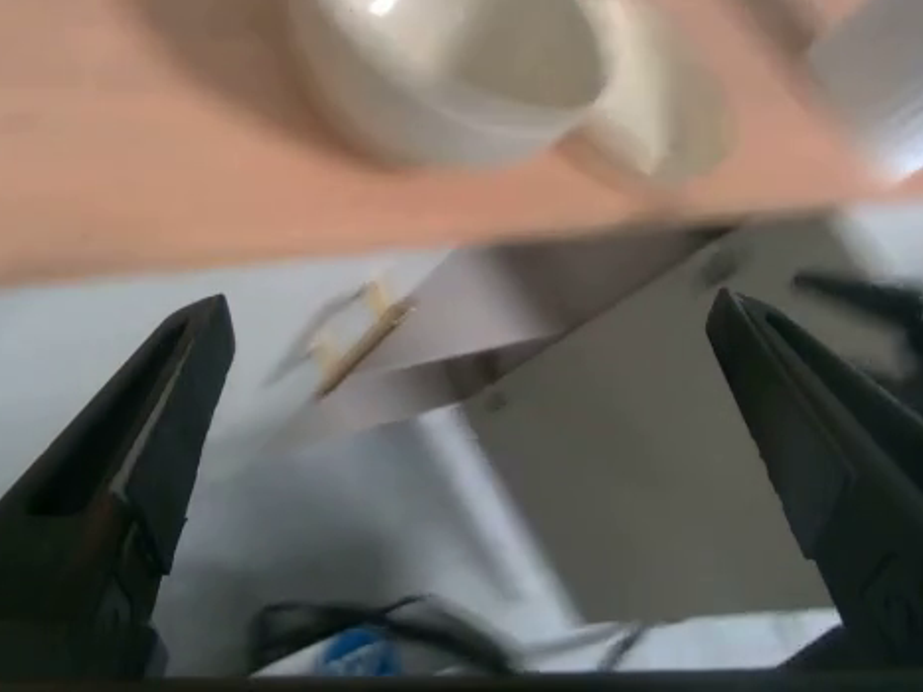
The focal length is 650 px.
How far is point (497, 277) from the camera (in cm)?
79.7
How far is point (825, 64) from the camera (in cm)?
56.7
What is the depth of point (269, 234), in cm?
22.1
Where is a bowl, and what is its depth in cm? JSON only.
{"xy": [457, 68], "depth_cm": 31.4}
